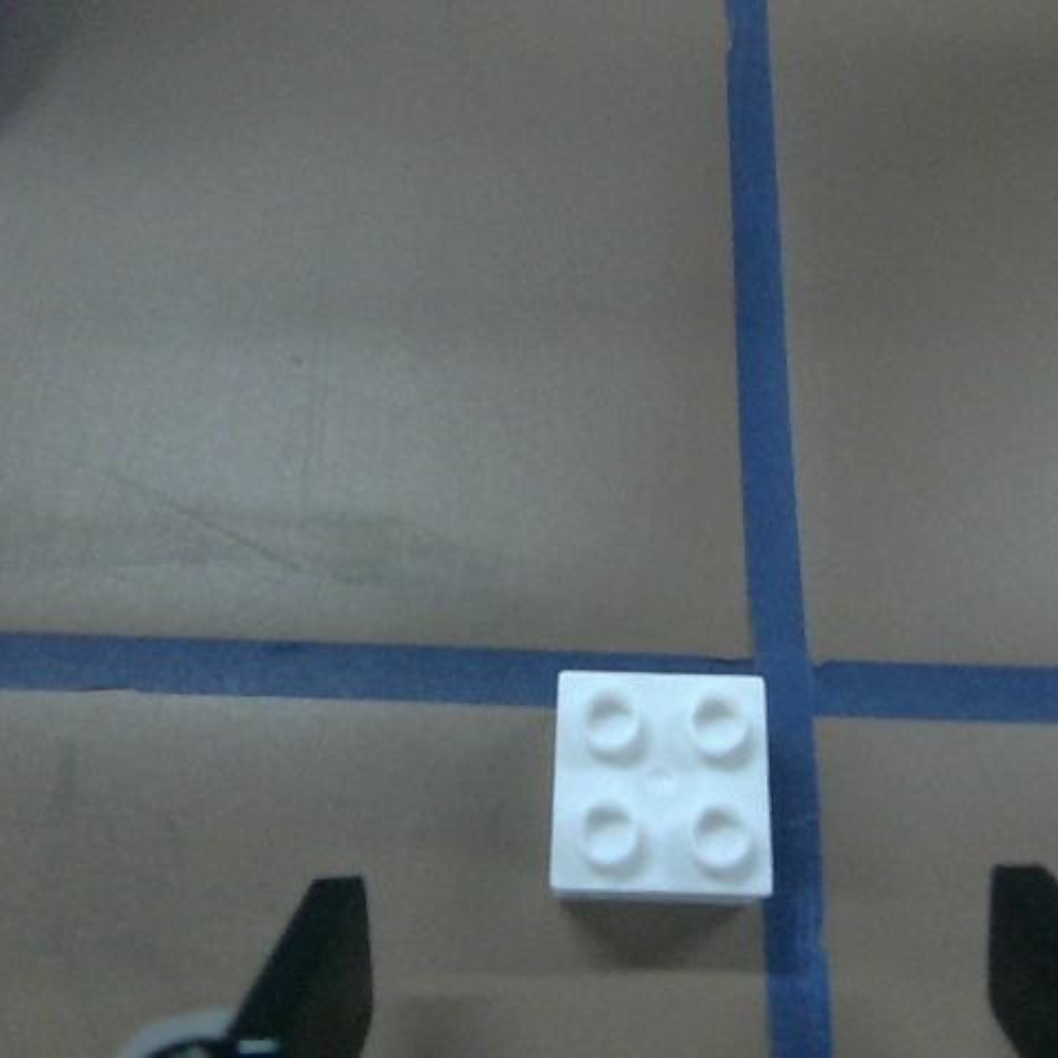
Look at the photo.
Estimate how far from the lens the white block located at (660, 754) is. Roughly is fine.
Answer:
It's roughly 6 inches from the lens.
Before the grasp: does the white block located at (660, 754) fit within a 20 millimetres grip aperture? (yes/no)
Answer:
No.
